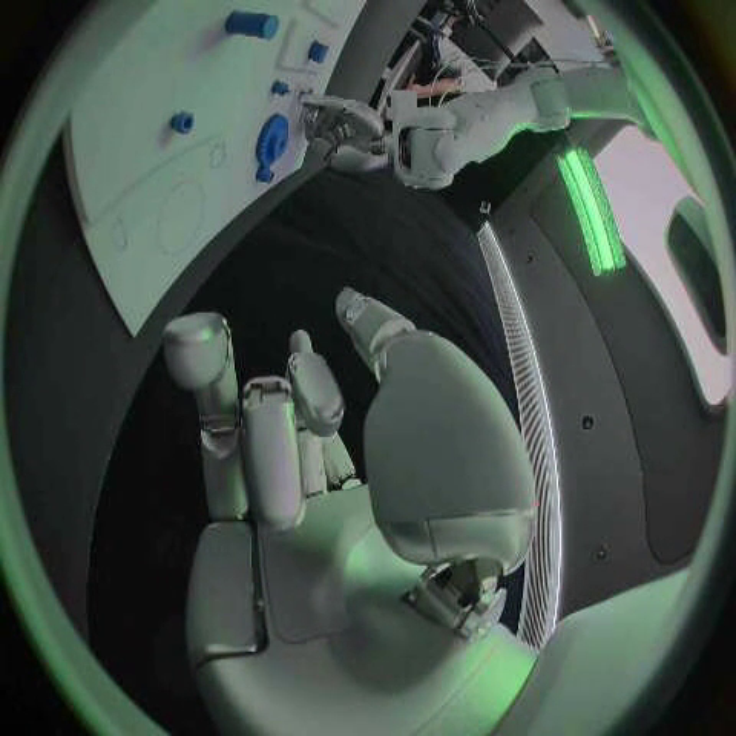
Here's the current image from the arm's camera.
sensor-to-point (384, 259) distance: 3.4 ft
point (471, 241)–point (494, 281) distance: 1.8 ft
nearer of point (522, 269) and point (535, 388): Point (535, 388)
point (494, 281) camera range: 6.5 ft
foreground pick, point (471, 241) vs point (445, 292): Point (445, 292)
